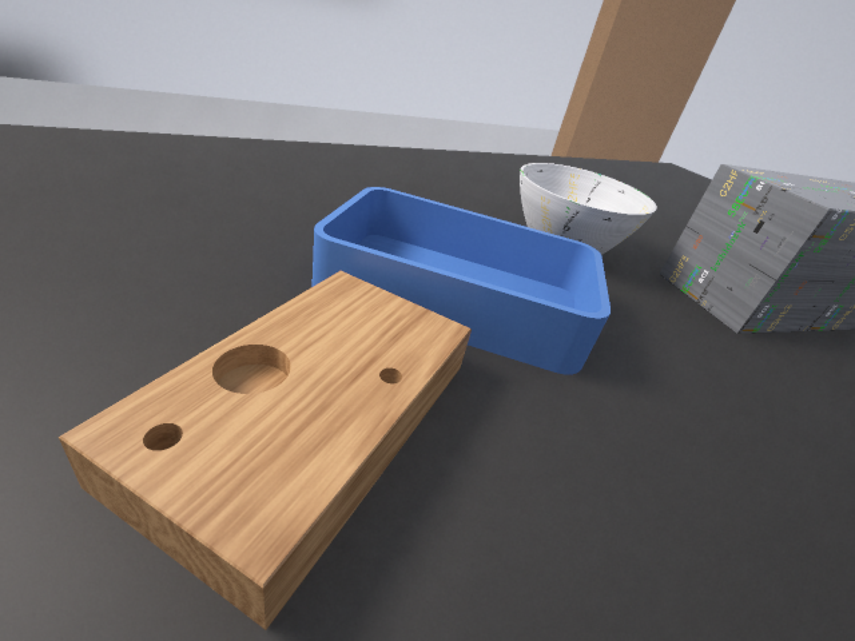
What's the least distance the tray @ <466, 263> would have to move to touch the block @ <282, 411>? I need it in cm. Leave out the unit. 0.5
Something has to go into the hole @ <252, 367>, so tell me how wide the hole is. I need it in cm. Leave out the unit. 2.5
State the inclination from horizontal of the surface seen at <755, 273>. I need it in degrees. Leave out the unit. 90
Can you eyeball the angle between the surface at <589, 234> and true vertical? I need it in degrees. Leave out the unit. 26
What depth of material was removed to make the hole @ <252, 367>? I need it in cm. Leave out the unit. 1.0
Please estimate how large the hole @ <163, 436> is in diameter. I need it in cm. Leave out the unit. 1.0
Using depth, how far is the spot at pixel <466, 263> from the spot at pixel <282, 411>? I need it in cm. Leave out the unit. 18.3
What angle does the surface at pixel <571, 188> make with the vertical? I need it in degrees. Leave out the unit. 23
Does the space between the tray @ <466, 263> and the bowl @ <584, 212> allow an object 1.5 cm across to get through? yes
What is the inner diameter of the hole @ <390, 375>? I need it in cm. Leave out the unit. 0.8
